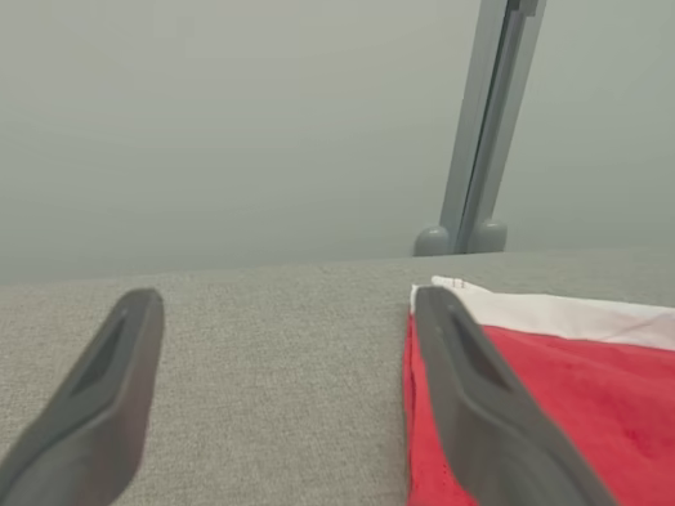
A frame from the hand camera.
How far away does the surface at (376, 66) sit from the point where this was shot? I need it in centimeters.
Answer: about 62.0 cm
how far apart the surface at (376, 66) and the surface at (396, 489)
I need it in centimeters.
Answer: about 47.2 cm
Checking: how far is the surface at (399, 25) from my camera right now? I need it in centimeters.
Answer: about 60.7 cm
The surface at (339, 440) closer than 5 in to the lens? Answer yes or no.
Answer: no
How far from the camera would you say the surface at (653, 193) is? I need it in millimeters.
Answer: about 805 mm
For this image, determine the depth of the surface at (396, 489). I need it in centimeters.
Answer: about 23.3 cm
